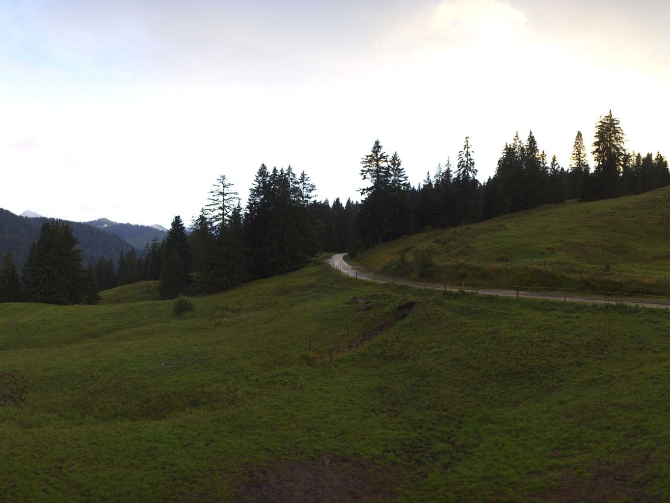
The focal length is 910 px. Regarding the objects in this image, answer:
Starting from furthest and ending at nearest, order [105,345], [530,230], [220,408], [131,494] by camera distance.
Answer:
[530,230], [105,345], [220,408], [131,494]

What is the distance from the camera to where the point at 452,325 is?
161 ft

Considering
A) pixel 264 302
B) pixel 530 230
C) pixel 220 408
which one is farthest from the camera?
pixel 530 230

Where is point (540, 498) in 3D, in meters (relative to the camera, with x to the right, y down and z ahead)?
(5.35, 7.32, 30.56)

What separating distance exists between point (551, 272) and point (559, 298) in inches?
244

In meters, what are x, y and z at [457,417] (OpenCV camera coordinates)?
(3.86, 6.26, 37.79)

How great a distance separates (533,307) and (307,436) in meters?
20.1

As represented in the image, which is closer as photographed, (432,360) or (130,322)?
(432,360)

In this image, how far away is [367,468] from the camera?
109 ft

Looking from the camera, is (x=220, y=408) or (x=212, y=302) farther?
(x=212, y=302)

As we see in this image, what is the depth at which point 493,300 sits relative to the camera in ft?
177

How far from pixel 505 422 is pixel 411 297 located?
60.2ft

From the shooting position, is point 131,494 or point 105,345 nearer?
point 131,494

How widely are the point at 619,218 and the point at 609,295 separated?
34372 millimetres

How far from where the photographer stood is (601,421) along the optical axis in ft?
118

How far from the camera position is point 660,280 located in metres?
58.5

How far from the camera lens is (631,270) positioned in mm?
63691

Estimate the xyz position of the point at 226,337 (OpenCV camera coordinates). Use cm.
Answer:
(-642, 482, 5185)

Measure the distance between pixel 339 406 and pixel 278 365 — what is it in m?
6.94

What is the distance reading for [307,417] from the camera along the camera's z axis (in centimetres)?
3742

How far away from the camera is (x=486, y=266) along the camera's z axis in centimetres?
6548

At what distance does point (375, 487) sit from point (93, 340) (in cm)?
2773

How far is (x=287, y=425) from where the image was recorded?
36367mm
